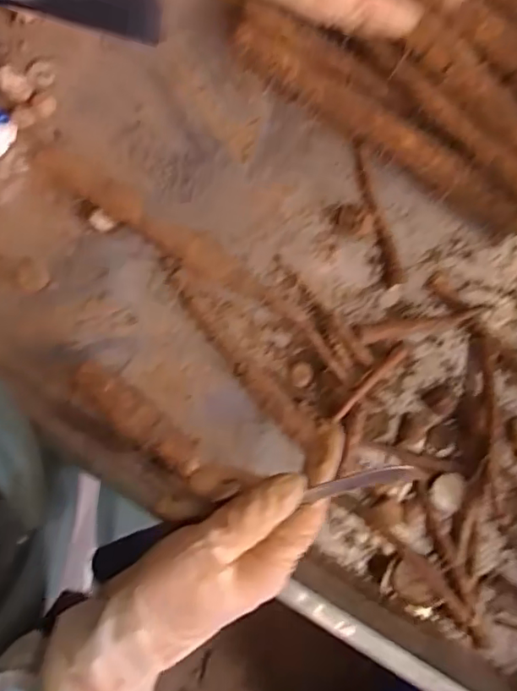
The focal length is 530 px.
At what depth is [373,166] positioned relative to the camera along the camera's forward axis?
45.8 centimetres

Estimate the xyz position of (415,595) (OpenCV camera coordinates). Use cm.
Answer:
(11.8, 18.7, 39.8)

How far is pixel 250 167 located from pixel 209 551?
329 mm

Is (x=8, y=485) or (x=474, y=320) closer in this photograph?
(x=8, y=485)

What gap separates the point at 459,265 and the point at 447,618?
0.293 meters

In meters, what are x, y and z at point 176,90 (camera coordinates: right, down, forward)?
(-0.074, -0.234, 0.481)

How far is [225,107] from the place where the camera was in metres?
0.475

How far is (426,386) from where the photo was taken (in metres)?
0.447

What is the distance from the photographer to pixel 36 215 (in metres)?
0.462

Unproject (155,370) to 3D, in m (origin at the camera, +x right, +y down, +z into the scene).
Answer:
(-0.085, 0.020, 0.449)

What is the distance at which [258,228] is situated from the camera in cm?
45.7

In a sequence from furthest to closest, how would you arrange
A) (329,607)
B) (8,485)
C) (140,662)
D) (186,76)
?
1. (186,76)
2. (329,607)
3. (8,485)
4. (140,662)

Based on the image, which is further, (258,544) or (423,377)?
(423,377)

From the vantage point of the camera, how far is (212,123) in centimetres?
47.2

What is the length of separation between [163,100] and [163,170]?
0.070 m

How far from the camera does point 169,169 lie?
1.523ft

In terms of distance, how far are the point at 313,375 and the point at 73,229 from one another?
0.780 ft

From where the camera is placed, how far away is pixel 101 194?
1.485 ft

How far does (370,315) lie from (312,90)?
20.7cm

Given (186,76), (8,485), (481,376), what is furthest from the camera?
(186,76)

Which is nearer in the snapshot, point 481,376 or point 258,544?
point 258,544

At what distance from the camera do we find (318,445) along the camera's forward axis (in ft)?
1.005

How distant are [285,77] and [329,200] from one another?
11.7cm
